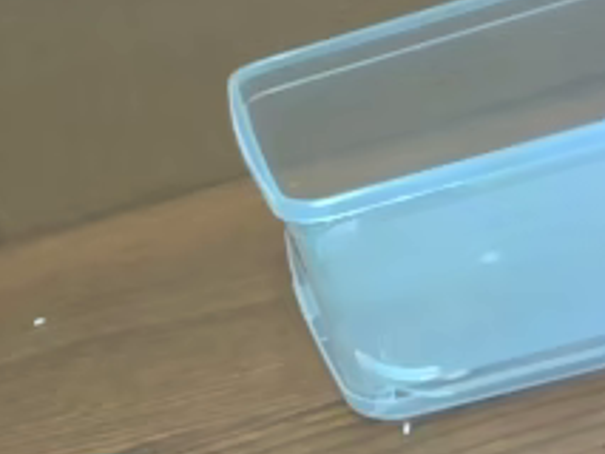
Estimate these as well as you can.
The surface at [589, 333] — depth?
0.390 m

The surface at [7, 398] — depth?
0.464 m

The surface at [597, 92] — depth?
0.531 m

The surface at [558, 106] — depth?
0.531 m

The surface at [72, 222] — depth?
0.637 m

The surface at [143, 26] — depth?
0.581 m

